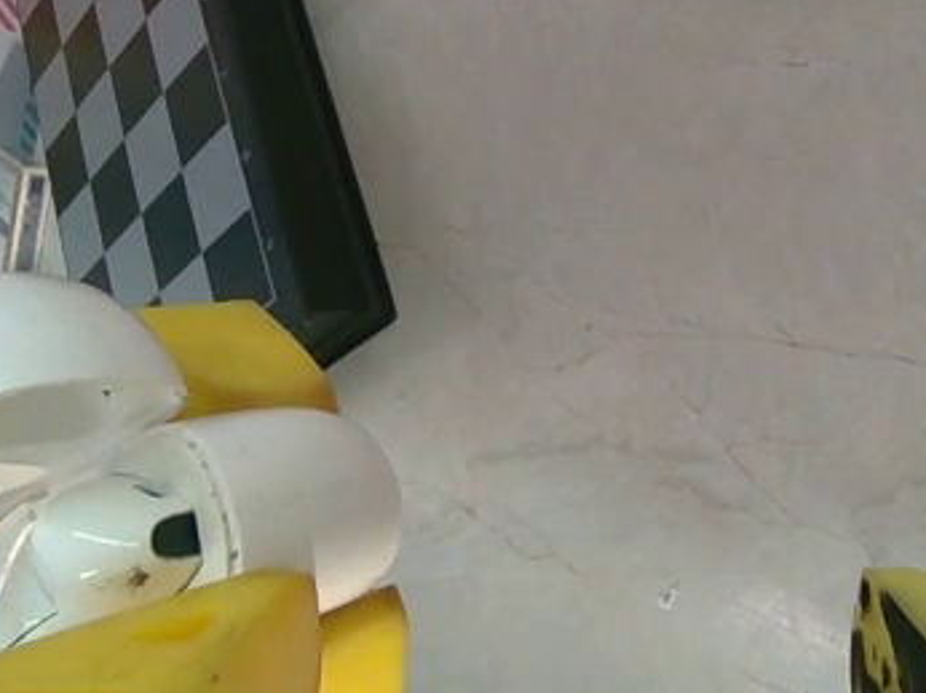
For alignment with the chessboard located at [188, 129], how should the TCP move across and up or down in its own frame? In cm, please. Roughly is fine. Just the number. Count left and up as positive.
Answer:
(+16, -9)
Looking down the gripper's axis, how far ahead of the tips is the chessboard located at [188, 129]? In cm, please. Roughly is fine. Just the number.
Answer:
35
